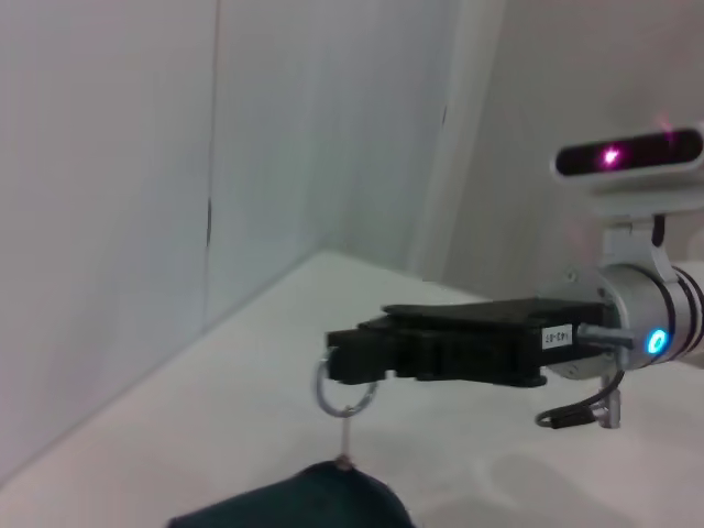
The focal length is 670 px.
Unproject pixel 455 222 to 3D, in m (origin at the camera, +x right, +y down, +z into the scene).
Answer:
(0.242, -0.098, 1.469)

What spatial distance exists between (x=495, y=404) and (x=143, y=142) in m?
0.393

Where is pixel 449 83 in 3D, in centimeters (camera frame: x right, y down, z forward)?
(17.2, -30.6, 111.7)

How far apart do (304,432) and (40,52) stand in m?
0.346

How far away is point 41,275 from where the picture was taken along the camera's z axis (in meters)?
0.434

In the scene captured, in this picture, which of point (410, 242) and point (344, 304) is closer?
point (344, 304)

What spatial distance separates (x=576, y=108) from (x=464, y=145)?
0.729ft

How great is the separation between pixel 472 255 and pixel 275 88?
0.947 meters

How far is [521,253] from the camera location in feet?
4.760

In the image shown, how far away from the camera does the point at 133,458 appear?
20.01 inches

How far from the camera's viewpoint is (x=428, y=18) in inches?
36.36

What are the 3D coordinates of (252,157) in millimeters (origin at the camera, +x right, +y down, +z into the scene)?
(-87, -102, 624)

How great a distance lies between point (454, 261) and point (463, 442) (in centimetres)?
95.4

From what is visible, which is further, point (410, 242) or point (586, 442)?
point (410, 242)

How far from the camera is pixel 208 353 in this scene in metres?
0.640

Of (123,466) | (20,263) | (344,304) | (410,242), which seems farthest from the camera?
(410,242)

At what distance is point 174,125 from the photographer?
19.79 inches

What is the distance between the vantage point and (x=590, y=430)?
620 mm

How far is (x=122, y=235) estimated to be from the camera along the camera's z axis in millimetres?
494

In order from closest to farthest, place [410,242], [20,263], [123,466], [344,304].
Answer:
[20,263], [123,466], [344,304], [410,242]

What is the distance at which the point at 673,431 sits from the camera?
63.8cm

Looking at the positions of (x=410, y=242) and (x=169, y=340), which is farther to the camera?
(x=410, y=242)

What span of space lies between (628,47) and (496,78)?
0.789 feet
